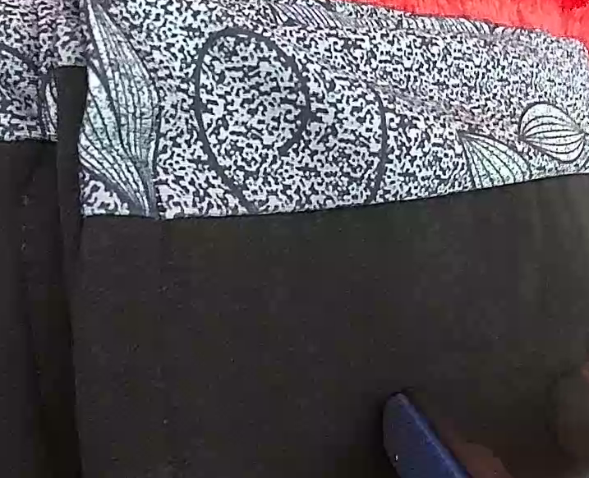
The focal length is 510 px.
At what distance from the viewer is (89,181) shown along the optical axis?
9.9 centimetres

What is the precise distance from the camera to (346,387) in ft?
0.374

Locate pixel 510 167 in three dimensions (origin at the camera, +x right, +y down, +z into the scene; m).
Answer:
(0.071, -0.022, 0.153)

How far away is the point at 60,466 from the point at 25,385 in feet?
0.062

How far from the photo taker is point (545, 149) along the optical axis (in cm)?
16.1

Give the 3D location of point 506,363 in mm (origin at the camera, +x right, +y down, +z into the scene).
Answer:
(62, 34, 132)

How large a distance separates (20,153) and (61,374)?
5.2 cm

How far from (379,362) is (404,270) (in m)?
0.025

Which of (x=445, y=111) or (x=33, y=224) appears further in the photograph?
(x=445, y=111)

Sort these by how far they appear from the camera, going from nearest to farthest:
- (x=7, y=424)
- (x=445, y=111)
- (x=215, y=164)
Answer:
(x=7, y=424)
(x=215, y=164)
(x=445, y=111)

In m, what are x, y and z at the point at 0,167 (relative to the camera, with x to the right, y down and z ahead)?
(-0.065, -0.017, 0.099)

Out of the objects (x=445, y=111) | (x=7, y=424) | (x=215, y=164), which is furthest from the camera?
(x=445, y=111)

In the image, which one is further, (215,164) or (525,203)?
(525,203)

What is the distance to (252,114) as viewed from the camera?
4.54 inches

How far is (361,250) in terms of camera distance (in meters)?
0.128

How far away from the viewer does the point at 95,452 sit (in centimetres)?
8.6

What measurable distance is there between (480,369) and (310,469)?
0.178 ft

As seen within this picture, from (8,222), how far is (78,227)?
0.055 feet

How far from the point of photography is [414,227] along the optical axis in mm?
136

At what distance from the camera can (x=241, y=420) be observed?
102mm

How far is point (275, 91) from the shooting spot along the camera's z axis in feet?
0.384

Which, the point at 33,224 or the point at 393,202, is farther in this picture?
the point at 393,202

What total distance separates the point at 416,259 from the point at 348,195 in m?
0.025
